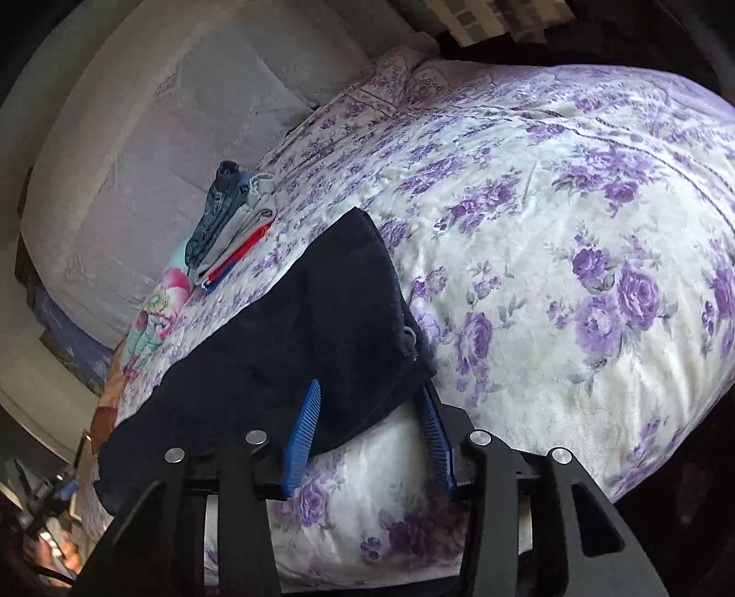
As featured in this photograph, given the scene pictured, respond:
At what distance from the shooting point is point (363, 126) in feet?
2.04

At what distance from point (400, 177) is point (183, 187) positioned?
90.9 centimetres

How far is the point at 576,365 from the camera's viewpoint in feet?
0.25

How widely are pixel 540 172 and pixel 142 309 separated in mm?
886

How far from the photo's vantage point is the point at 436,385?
0.11m

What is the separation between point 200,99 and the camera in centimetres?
59.3

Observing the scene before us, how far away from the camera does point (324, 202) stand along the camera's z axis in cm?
41.2

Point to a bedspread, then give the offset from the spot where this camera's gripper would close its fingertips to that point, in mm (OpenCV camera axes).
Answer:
(573, 239), offset (93, -70, -29)

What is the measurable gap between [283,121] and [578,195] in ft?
2.86

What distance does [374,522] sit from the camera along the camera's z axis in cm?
8.7

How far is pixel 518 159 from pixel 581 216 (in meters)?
0.09

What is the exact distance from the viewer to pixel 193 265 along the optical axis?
56.5 cm

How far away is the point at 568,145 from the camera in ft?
0.45

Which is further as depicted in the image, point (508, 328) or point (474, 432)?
point (508, 328)

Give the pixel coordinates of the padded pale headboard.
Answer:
[152, 137]

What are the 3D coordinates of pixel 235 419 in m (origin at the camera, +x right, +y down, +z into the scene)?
(-0.091, 0.074, 0.171)

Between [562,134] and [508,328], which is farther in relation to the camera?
[562,134]

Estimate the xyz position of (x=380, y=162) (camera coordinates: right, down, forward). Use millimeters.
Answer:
(19, -217, 368)

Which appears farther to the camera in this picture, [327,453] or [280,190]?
[280,190]
